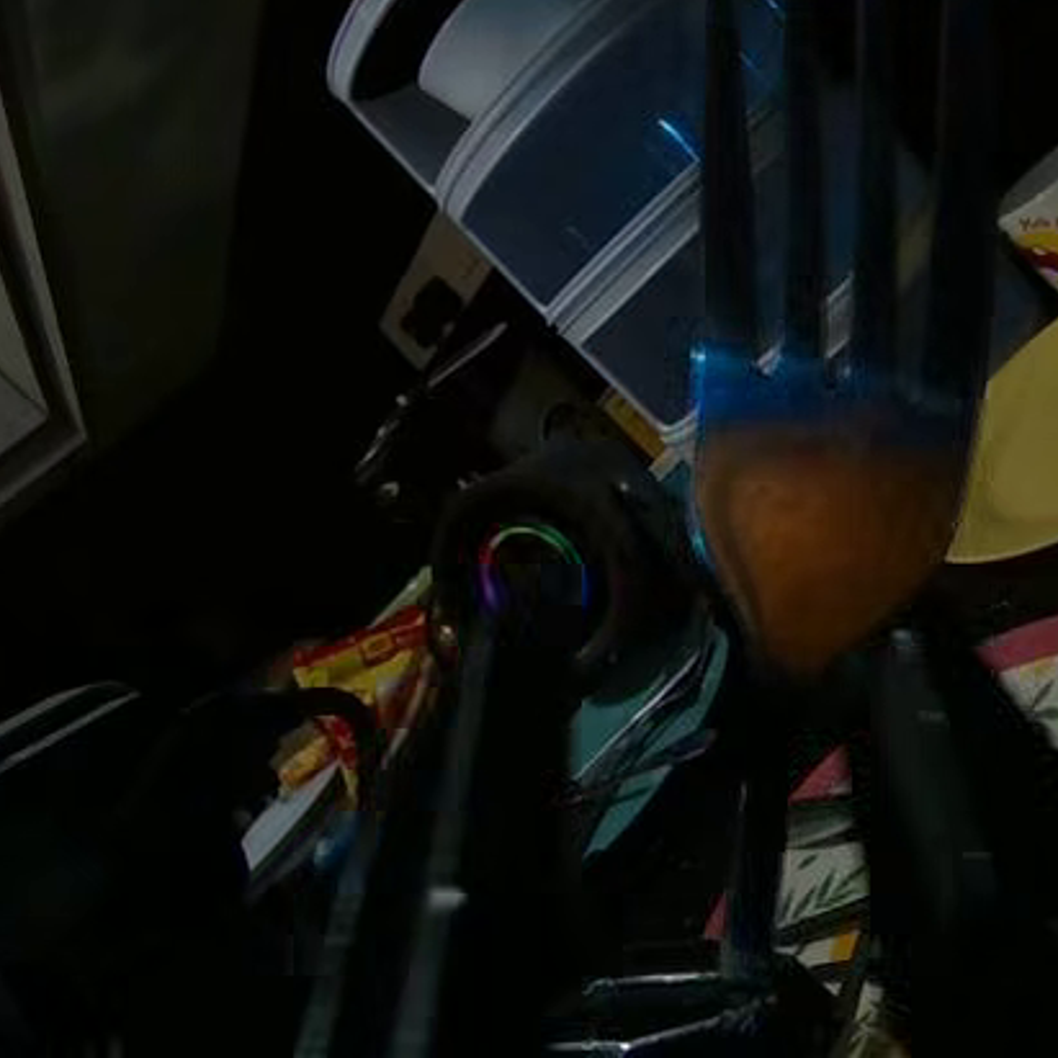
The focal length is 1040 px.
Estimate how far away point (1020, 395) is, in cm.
52.9
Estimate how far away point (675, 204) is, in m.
0.555
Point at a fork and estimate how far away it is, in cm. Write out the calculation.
Location: (832, 464)
Endpoints: (699, 424), (974, 432)
Apparent span = √((974 − 699)² + (432 − 424)²) = 275 px
True span ≈ 2.5 cm
Distance = focal length × true span / apparent span = 1040 × 2.5 / 275 = 9.5 cm
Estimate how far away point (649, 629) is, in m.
0.630
